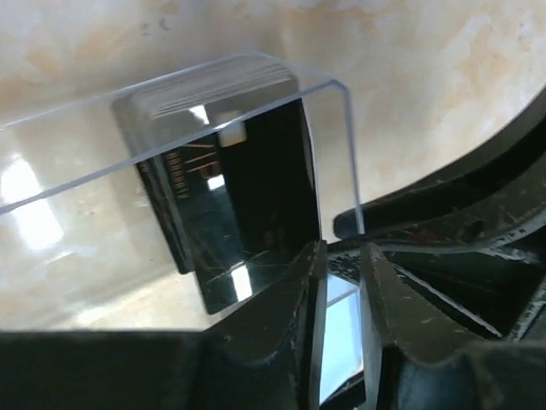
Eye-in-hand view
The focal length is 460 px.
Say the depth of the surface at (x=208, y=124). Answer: The distance between the lens and the surface at (x=208, y=124) is 16.3cm.
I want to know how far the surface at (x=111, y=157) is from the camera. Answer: The camera sees the surface at (x=111, y=157) at a depth of 19.2cm.
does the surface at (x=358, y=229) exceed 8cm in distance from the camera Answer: yes
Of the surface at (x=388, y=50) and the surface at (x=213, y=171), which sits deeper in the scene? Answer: Of the surface at (x=388, y=50) and the surface at (x=213, y=171), the more remote from the camera is the surface at (x=388, y=50).
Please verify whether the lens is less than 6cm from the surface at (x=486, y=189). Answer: no
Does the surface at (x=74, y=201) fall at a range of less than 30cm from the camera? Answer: yes
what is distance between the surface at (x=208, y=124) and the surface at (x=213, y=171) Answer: The real-world distance between the surface at (x=208, y=124) and the surface at (x=213, y=171) is approximately 1.7cm.
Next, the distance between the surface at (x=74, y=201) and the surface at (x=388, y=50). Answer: Going straight from the surface at (x=74, y=201) to the surface at (x=388, y=50) covers 15.8cm.
